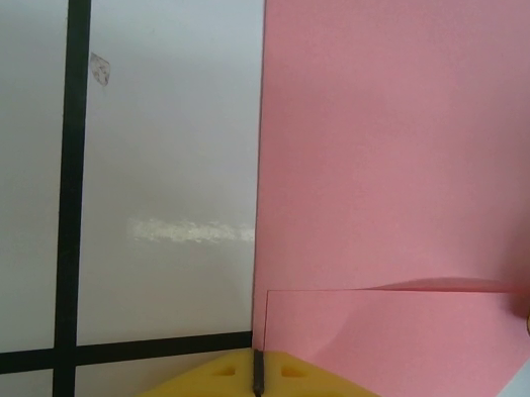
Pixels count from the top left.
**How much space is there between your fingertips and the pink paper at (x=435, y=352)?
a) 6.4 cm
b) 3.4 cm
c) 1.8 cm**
a) 6.4 cm

